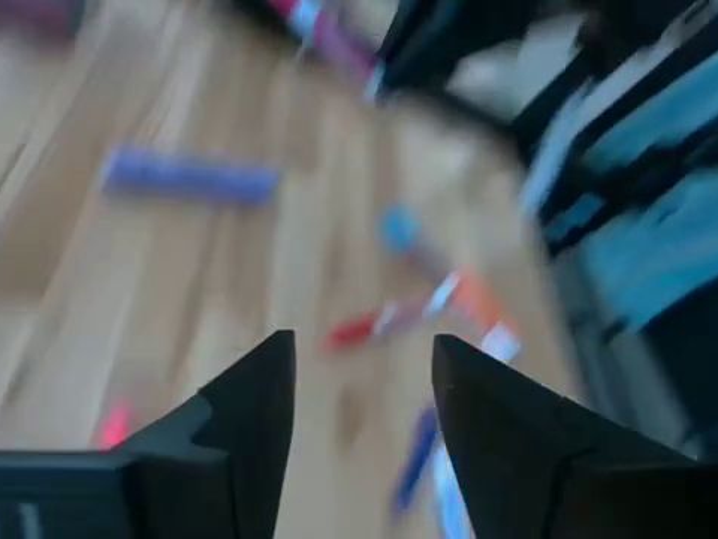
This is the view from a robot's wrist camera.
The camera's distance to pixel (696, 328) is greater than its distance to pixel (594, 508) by 202.9 cm.
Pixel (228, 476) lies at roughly 5.3 cm from the camera.
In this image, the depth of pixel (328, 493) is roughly 28.8 cm.
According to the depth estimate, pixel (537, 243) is 58.3 cm from the camera.
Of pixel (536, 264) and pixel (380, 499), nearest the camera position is pixel (380, 499).
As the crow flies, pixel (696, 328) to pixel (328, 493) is 229.3 cm.
